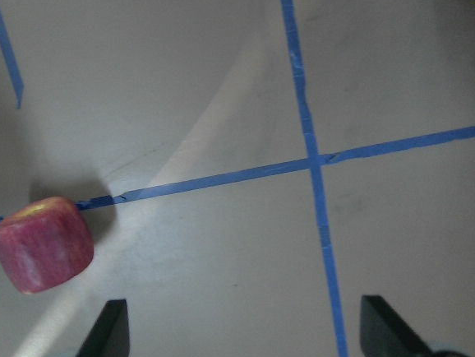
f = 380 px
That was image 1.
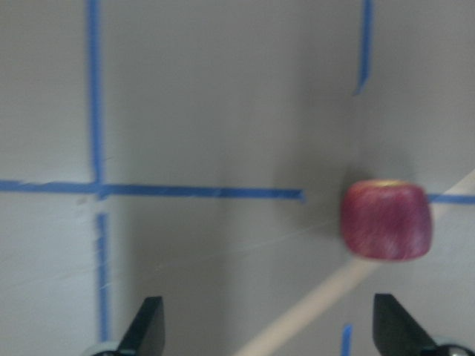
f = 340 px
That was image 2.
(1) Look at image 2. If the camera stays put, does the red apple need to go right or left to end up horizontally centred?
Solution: left
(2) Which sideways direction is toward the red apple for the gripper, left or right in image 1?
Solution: left
